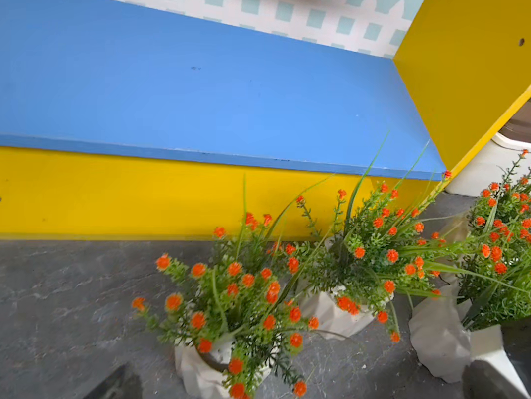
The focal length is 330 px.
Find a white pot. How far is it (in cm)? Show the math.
Position in the image: (439, 334)
Opposite edges: (439, 296), (439, 377)
Span in the image = 377 − 296 = 81 px
Physical span ≈ 8.6 cm
Distance = focal length × physical span / span in the image = 330 × 8.6 / 81 = 35.0 cm
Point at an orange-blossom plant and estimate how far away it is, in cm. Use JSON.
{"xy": [227, 301], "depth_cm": 20.1}
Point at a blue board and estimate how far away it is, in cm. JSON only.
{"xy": [23, 64], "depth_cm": 27.5}
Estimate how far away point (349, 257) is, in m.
0.290
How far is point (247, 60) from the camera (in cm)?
37.2
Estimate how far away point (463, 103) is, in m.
0.348
